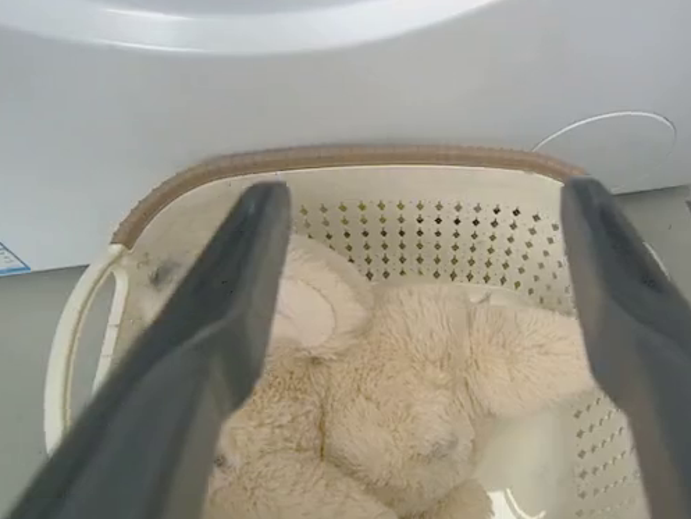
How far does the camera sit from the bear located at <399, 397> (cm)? 37.4 cm
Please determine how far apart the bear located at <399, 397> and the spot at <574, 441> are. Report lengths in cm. 14.6 cm
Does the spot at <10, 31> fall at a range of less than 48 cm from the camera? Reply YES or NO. YES
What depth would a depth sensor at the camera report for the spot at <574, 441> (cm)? 44.4 cm
